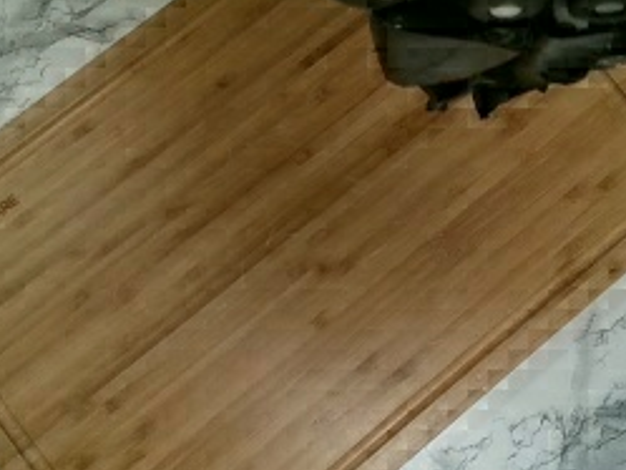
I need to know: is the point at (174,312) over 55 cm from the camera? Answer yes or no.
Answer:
No.
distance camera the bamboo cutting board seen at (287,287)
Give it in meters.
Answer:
The depth is 0.435 m.
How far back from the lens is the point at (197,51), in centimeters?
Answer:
About 46.9 cm.
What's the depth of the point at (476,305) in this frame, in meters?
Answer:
Maybe 0.430 m.
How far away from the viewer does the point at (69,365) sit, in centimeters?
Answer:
About 43.4 cm from the camera.
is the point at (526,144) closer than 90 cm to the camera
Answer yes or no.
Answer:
Yes.
